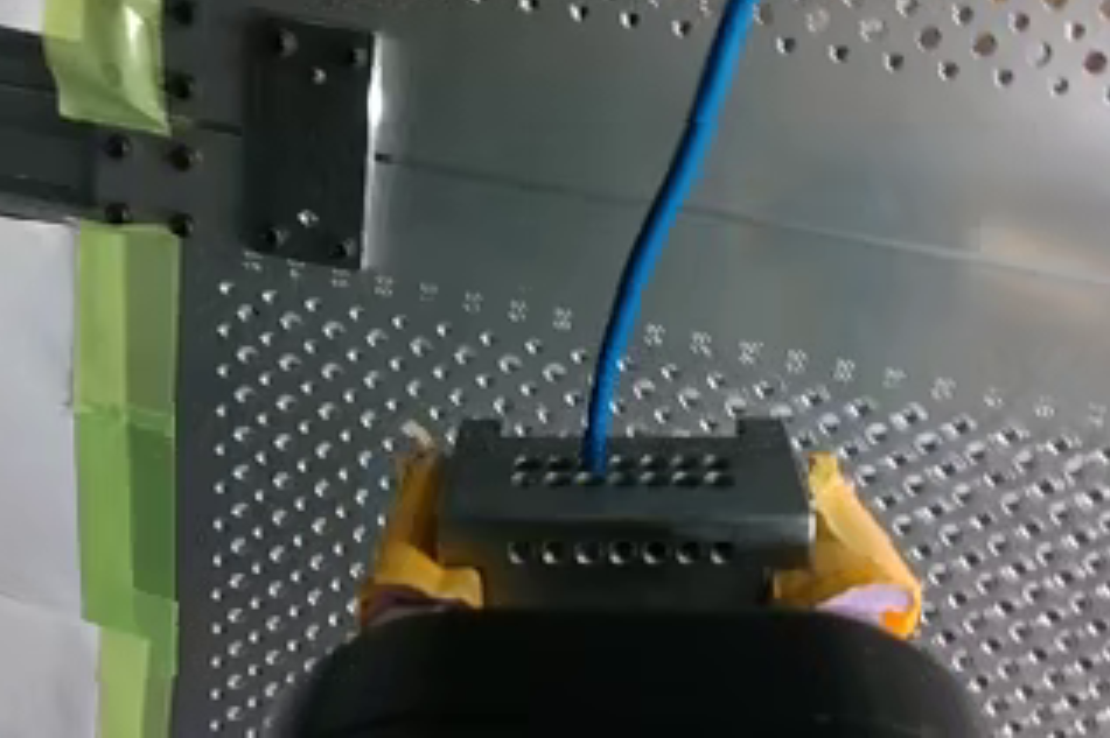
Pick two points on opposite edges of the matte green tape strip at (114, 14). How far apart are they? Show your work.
Actual span ≈ 4.7 cm
Opposite edges: (47, 16), (159, 14)
Apparent span = sqrt((159 - 47)^2 + (16 - 14)^2) = 112 px
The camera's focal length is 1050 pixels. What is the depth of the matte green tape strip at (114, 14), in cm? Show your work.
Depth = focal length * actual span / apparent span = 1050 * 4.7 / 112 = 44.1 cm
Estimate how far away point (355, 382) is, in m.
0.474
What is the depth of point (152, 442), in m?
0.501
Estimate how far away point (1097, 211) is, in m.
0.401
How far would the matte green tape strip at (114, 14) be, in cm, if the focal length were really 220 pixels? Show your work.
Depth = focal length * actual span / apparent span = 220 * 4.7 / 112 = 9.2 cm
